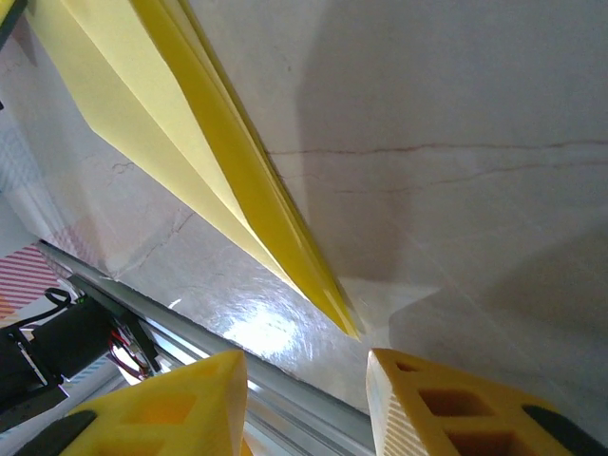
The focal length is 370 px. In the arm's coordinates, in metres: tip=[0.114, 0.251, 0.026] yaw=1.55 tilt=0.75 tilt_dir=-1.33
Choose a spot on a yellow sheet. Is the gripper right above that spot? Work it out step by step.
Yellow sheet: pixel (136, 66)
Spot straight below the gripper: (346, 328)
Gap right in the image ≈ -0.066 m
Gap up in the image ≈ 0.062 m
Image right, in the arm's axes = (cos(yaw), sin(yaw)) = (cos(1.55), sin(1.55)) = (0.021, 1.000)
Image up, in the arm's axes = (-sin(yaw), cos(yaw)) = (-1.000, 0.021)
Move = gap right × image right + gap up × image up = -0.066 × (0.021, 1.000) + 0.062 × (-1.000, 0.021) = (-0.063, -0.065) m
New position = tip + move = (0.114, 0.251) + (-0.063, -0.065) = (0.051, 0.186) m
Distance to move = √((-0.063)² + (-0.065)²) = 0.091 m
Lined up (within 0.02 m)? 0.091 ≥ 0.02, so no
